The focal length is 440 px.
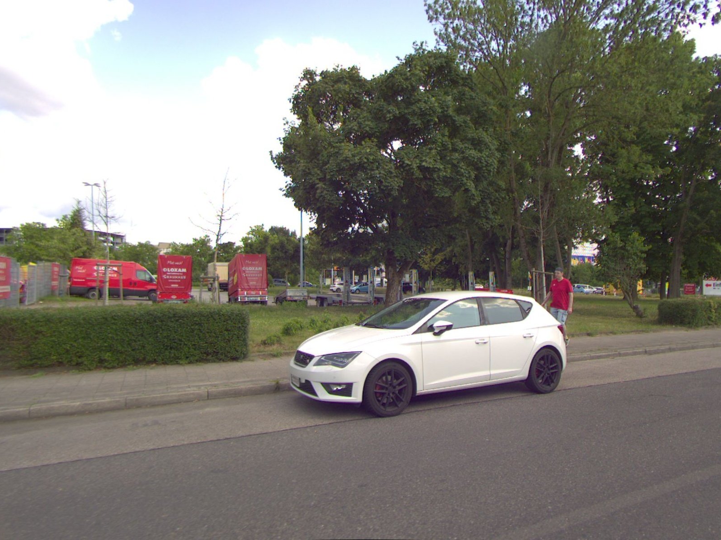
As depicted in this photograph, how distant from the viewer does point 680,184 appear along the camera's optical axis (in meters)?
32.9

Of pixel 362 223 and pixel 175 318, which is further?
pixel 362 223

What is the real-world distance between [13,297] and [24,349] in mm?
18108

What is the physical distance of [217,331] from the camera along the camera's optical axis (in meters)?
8.21

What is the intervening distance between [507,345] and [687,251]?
33.9 m

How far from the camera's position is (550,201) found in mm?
23153

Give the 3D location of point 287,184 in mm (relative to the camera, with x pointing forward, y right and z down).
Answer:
(20573, -3388, -3818)

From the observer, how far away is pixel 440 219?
1953 cm

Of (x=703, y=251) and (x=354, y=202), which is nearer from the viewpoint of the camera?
(x=354, y=202)

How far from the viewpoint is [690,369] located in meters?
7.99

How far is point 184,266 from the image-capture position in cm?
1973

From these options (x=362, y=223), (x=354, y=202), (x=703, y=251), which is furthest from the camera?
(x=703, y=251)

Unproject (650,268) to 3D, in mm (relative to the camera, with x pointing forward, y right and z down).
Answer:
(39529, 26126, -96)

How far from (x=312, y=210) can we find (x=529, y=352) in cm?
1409

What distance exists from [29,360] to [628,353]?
38.9 feet

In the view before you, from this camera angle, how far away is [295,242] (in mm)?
43129

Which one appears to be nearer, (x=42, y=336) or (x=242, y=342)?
(x=42, y=336)

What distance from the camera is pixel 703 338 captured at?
12.0 meters

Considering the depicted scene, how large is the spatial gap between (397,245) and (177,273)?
9.72 m

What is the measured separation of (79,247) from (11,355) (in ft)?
79.6

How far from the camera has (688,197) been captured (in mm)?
32187

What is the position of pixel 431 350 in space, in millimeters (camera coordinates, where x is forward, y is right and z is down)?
(5479, 873, 959)

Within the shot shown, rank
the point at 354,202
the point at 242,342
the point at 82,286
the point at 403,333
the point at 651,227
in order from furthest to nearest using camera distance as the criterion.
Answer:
the point at 651,227 → the point at 82,286 → the point at 354,202 → the point at 242,342 → the point at 403,333
